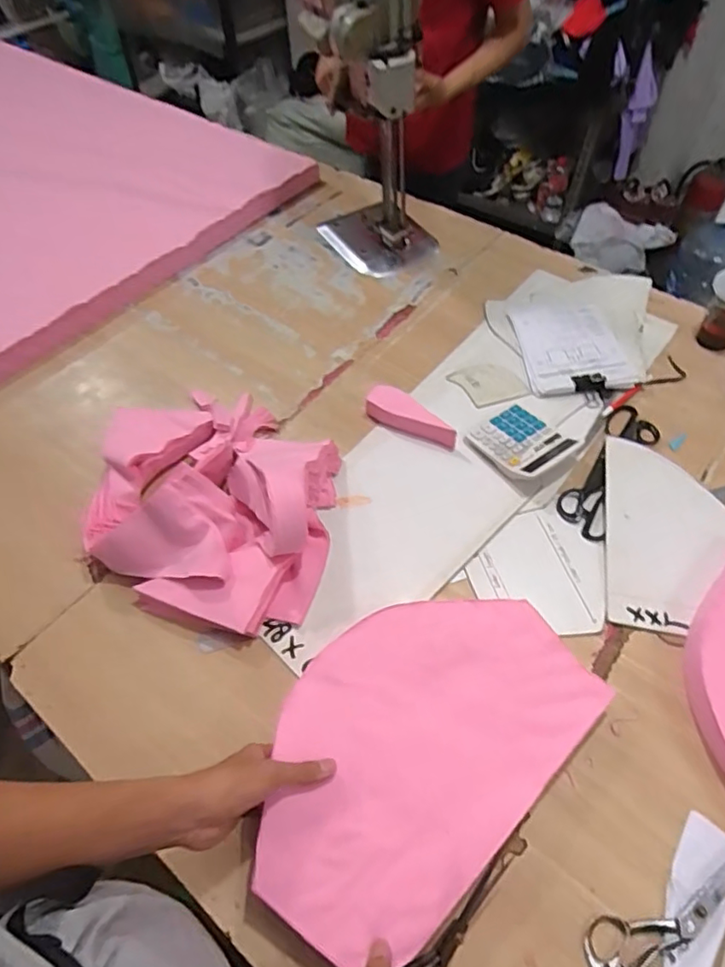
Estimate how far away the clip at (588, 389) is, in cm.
95.2
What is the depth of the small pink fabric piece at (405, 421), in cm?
91.1
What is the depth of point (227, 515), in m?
0.756
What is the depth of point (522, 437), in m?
0.866
